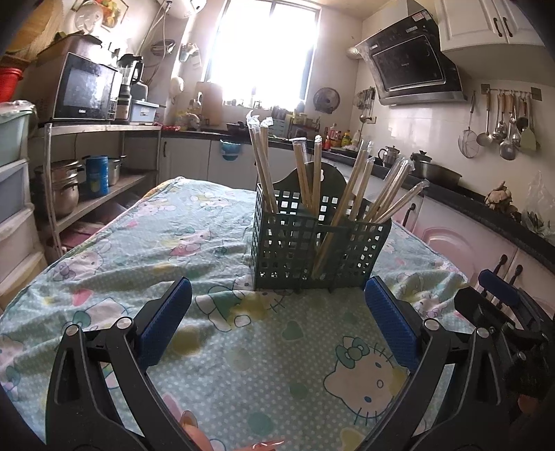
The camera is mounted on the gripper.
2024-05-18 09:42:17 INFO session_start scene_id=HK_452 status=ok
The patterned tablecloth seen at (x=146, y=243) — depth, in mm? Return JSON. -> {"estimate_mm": 300}
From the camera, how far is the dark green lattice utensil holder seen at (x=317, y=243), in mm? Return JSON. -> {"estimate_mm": 252}
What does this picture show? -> A kitchen seen from behind a black and blue gripper, with a dark slotted basket of long-handled utensils standing on a table covered by a patterned cloth.
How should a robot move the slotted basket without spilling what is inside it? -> Keep it upright and move it slowly.
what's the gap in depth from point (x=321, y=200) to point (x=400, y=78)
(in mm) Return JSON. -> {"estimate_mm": 795}
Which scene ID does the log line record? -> HK_452
